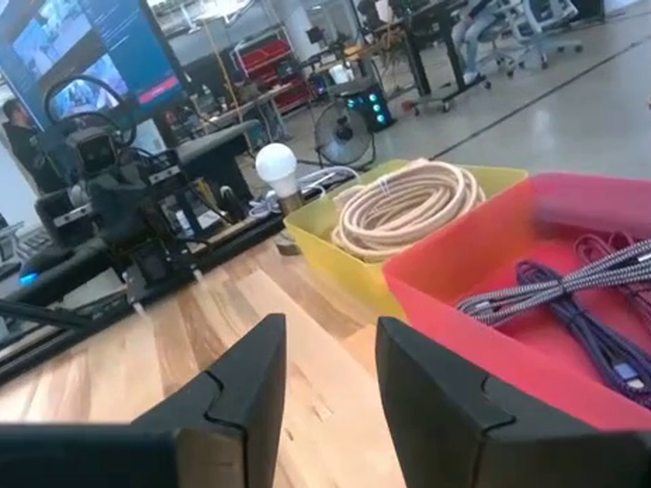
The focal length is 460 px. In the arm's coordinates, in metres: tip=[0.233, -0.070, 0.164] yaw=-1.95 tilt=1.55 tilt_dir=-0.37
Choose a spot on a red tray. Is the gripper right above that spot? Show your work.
Red tray: pixel (561, 206)
Where the gripper would land: below the picture
Offset right in the picture ≈ 0.188 m
Offset up in the picture ≈ 0.297 m
Picture right, in the arm's axes = (cos(yaw), sin(yaw)) = (cos(-1.95), sin(-1.95)) = (-0.370, -0.929)
Picture up, in the arm's axes = (-sin(yaw), cos(yaw)) = (0.929, -0.370)
Move = offset right × picture right + offset up × picture up = 0.188 × (-0.370, -0.929) + 0.297 × (0.929, -0.370) = (0.206, -0.285) m
New position = tip + move = (0.233, -0.070) + (0.206, -0.285) = (0.439, -0.355) m
Length of the move = √(0.206² + (-0.285)²) = 0.352 m
Lined up (within 0.02 m)? 0.352 ≥ 0.02, so no
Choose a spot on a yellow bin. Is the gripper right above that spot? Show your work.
Yellow bin: pixel (374, 294)
Where the gripper would land: below the picture
Offset right in the picture ≈ 0.008 m
Offset up in the picture ≈ 0.293 m
Picture right, in the arm's axes = (cos(yaw), sin(yaw)) = (cos(-1.95), sin(-1.95)) = (-0.370, -0.929)
Picture up, in the arm's axes = (-sin(yaw), cos(yaw)) = (0.929, -0.370)
Move = offset right × picture right + offset up × picture up = 0.008 × (-0.370, -0.929) + 0.293 × (0.929, -0.370) = (0.269, -0.116) m
New position = tip + move = (0.233, -0.070) + (0.269, -0.116) = (0.502, -0.186) m
Length of the move = √(0.269² + (-0.116)²) = 0.293 m
Lined up (within 0.02 m)? 0.293 ≥ 0.02, so no
